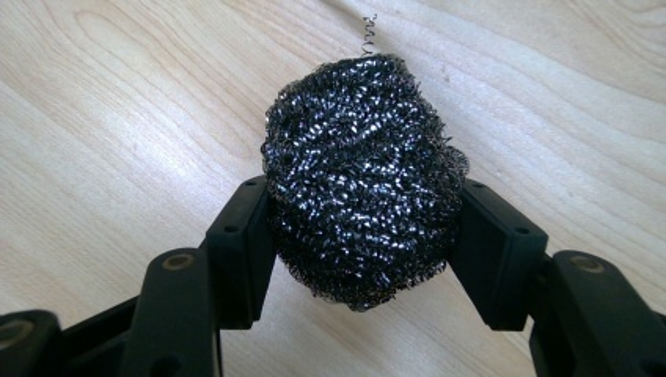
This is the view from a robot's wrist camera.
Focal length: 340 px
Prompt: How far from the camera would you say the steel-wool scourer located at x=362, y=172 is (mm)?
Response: 71 mm

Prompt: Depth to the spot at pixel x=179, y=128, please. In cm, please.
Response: 15.5 cm

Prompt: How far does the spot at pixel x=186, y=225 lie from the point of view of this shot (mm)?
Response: 157 mm

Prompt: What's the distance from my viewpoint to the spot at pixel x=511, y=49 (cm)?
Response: 14.7 cm

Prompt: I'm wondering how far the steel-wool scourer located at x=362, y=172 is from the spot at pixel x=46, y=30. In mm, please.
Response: 176 mm

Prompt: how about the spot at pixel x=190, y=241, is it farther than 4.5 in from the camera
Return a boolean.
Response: true

